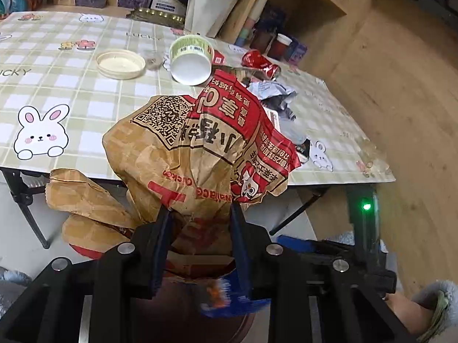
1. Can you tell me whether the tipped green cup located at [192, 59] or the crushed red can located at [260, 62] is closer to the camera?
The tipped green cup sits closer.
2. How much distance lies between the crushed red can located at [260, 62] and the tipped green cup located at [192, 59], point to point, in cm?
About 28 centimeters, straight-line.
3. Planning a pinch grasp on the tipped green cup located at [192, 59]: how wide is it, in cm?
It measures about 7 centimeters.
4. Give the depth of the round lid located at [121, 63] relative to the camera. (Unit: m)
Its depth is about 0.38 meters.
